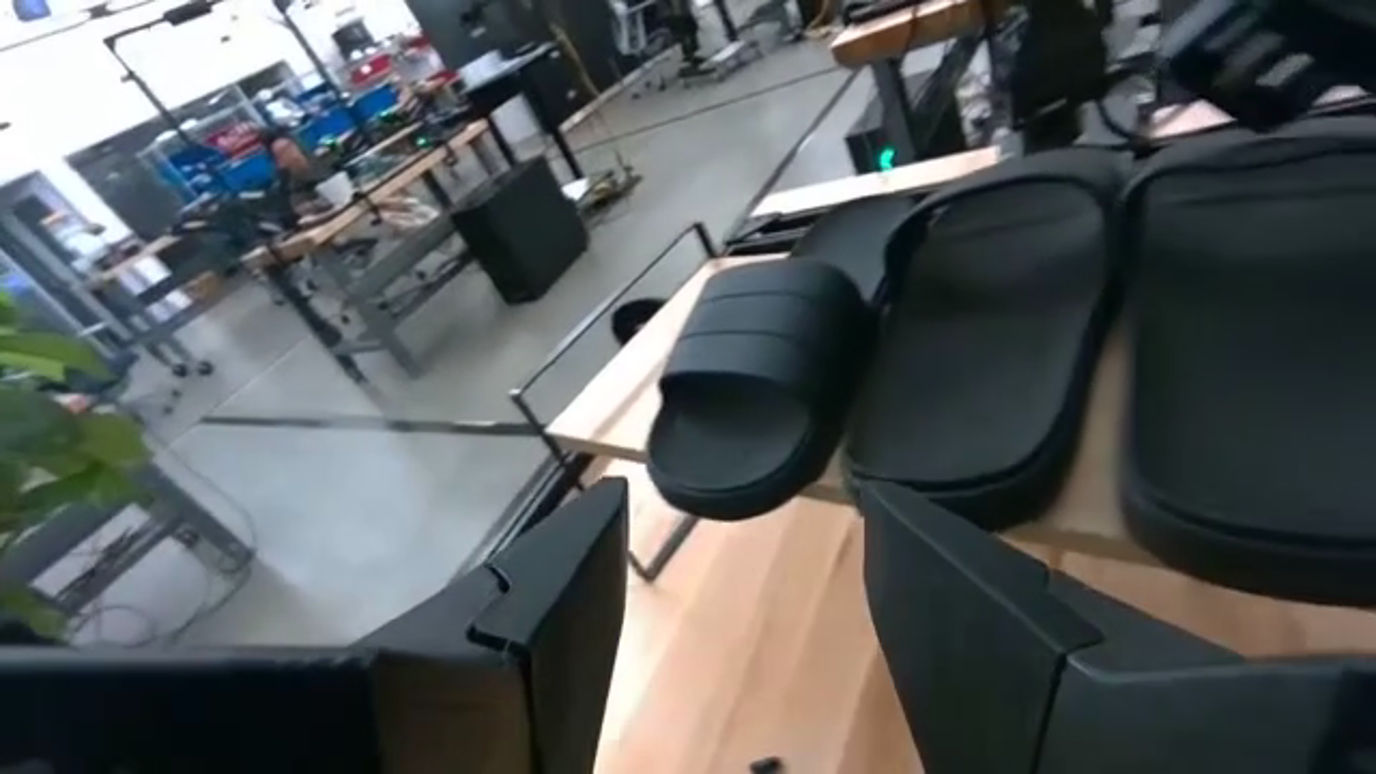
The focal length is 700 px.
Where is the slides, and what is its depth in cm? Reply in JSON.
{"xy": [753, 388], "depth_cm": 31.2}
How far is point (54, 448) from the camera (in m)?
0.241
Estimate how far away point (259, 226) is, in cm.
341.3
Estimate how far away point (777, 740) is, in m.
0.378
